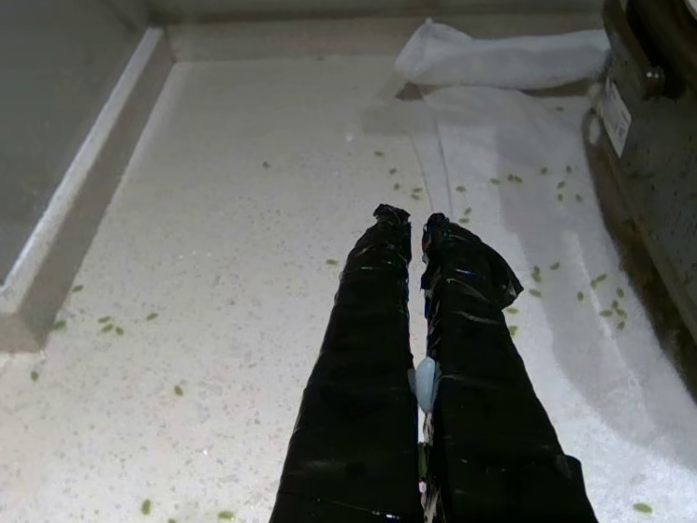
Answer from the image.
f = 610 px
1. Of the two, the surface at x=605, y=145 and the surface at x=639, y=430, which one is farther back?
surface at x=605, y=145
2. distance camera the surface at x=593, y=379
Give it in cm. No need to be exact. Leave out the unit.
36
3. Can you tell me whether the surface at x=605, y=353 or the surface at x=421, y=136 is closer to the camera?
surface at x=605, y=353
4. Find the distance between the surface at x=299, y=353 and the camera. Give it in cm. No need to be exact. Leave out the unit.
39
5. I want to know how far the surface at x=119, y=101 is from the camera. Give it in cm. No need to be exact. Leave out the unit.
56
6. Find the distance between the surface at x=299, y=353 and the surface at x=593, y=379. Give it in cm. No need to be exact. Leave out the unit.
18
